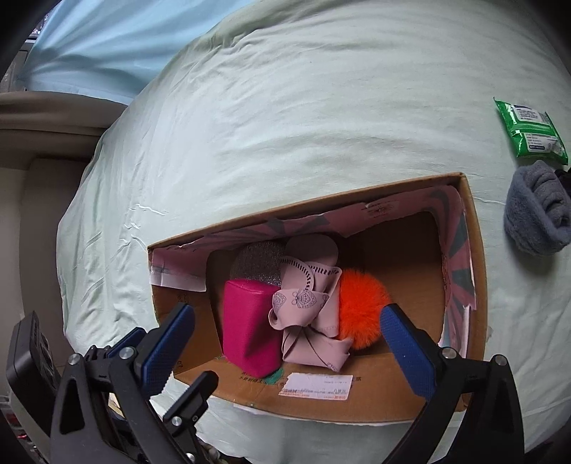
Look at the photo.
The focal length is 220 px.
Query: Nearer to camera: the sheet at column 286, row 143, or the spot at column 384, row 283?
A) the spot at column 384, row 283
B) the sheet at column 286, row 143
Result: A
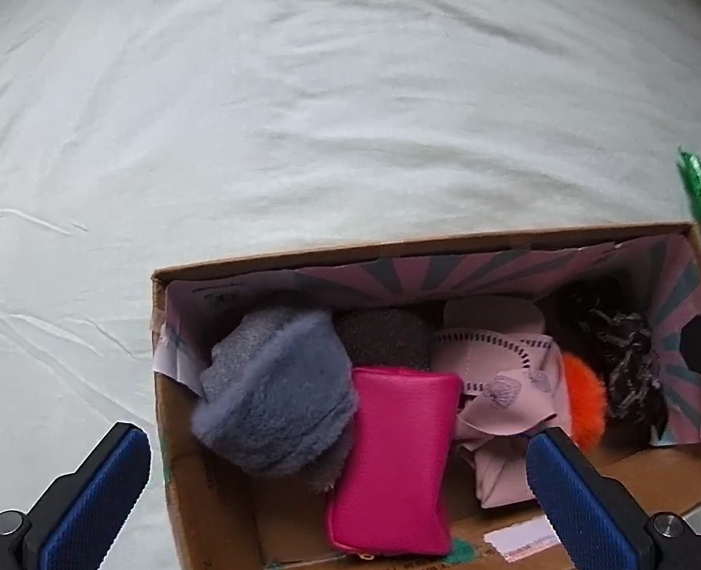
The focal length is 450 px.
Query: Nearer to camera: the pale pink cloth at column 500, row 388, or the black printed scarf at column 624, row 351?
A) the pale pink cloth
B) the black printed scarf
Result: A
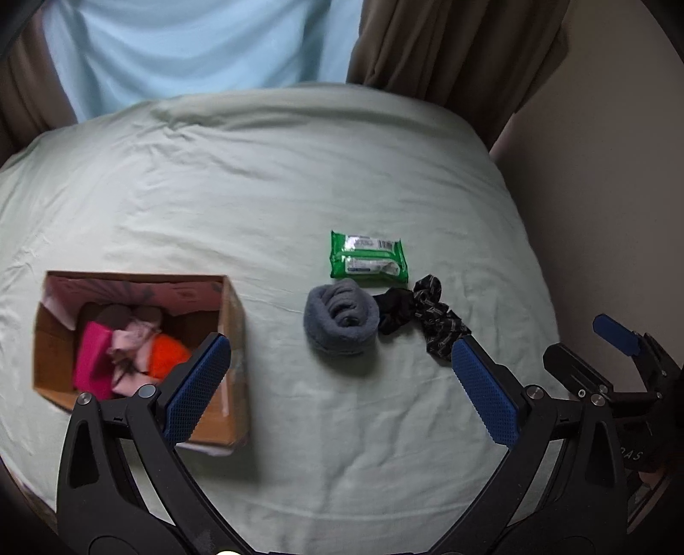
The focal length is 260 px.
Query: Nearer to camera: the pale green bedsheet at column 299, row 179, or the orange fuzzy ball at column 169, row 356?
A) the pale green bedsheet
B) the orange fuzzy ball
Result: B
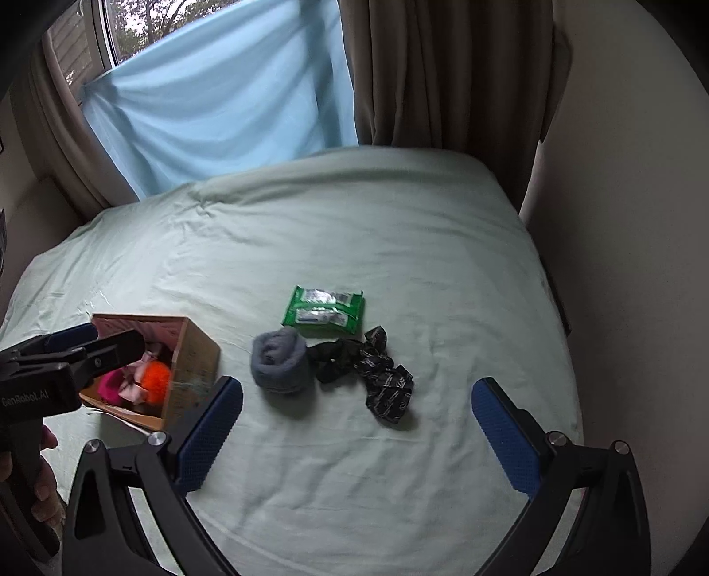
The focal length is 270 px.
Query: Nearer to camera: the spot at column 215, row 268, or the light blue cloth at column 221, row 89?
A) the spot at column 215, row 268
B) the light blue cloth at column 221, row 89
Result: A
